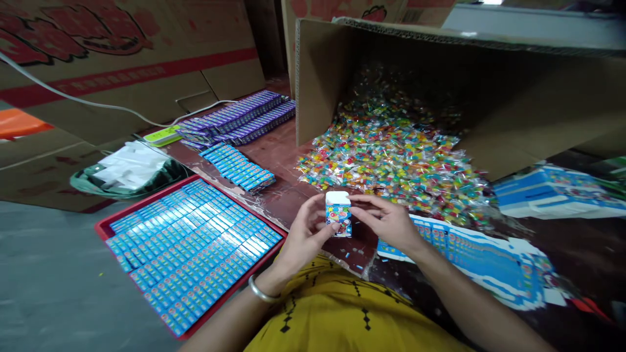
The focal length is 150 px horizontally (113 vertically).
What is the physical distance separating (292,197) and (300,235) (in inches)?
7.06

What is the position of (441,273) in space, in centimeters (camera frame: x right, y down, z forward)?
(17.4, 18.2, 21.4)

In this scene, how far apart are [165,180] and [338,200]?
1027 mm

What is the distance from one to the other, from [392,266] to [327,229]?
19.8 cm

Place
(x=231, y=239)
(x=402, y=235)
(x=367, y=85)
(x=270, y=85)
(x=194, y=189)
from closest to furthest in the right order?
(x=402, y=235)
(x=231, y=239)
(x=367, y=85)
(x=194, y=189)
(x=270, y=85)

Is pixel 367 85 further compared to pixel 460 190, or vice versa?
pixel 367 85

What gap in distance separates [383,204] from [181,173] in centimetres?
109.7

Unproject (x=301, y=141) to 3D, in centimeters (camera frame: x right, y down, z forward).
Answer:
(-4.5, -13.3, 47.0)

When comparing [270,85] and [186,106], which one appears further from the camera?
[270,85]

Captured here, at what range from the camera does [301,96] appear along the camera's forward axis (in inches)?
13.04

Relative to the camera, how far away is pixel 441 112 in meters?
0.51

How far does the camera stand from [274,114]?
59.5 centimetres

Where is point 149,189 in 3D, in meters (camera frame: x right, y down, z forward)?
(-0.833, 0.095, 0.767)

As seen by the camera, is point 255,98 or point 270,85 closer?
point 255,98

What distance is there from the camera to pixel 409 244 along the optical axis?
0.23 meters

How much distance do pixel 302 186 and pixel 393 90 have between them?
1.717 ft

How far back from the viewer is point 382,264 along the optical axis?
322 millimetres

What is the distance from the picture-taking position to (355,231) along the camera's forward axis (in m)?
0.36

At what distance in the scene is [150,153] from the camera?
0.84 m

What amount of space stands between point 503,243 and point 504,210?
145 millimetres

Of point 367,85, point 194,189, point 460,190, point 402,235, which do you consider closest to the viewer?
point 402,235

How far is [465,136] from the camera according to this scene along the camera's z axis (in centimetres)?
44.5

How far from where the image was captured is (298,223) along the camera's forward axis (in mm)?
264
